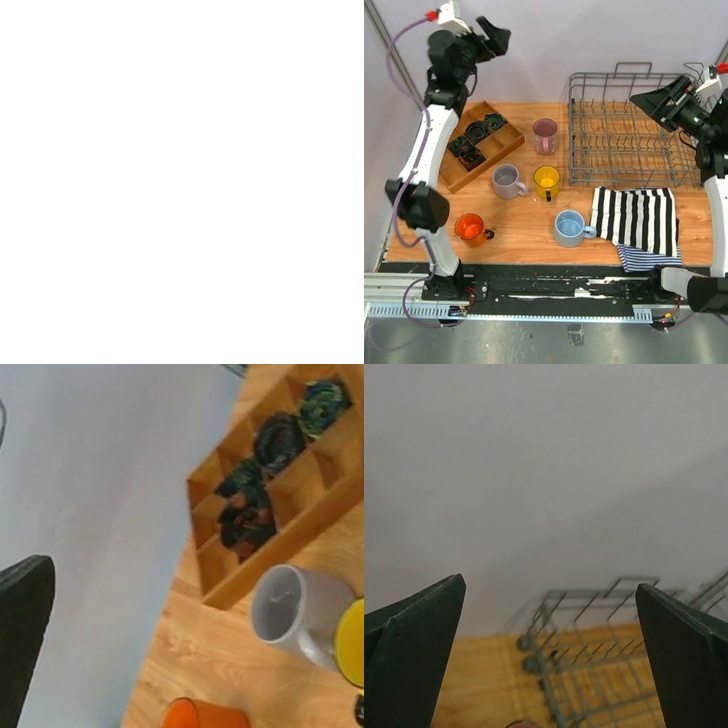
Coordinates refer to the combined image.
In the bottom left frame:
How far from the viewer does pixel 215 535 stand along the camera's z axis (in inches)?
34.06

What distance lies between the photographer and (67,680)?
3.292 feet

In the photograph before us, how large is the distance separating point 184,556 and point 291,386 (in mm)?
351

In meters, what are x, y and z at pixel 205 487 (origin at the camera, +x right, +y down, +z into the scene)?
(0.043, -0.102, 0.971)

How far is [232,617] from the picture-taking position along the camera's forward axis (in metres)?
0.832

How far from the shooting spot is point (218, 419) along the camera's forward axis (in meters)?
1.066

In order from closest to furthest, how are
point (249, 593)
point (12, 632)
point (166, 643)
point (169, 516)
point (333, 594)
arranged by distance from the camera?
point (12, 632), point (333, 594), point (249, 593), point (166, 643), point (169, 516)

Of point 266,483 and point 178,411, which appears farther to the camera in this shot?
point 178,411

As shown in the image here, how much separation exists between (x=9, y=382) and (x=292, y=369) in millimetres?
440

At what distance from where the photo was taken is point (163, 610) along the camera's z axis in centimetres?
99.6

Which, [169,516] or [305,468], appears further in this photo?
[169,516]

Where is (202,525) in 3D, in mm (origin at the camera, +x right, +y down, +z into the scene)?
(35, -35, 908)

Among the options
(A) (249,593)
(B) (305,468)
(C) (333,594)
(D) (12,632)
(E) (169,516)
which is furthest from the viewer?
(E) (169,516)

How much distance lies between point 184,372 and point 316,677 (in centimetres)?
61.7

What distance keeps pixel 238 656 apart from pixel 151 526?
33.2 cm

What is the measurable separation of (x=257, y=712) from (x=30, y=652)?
626 mm

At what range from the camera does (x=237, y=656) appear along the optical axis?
0.793 meters

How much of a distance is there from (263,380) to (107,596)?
1.533 feet

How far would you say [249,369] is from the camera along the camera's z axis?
3.357ft

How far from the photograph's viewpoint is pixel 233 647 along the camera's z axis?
0.808m

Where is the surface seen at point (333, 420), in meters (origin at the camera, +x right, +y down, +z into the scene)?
(0.195, -0.162, 0.702)

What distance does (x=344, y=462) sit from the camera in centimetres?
72.4
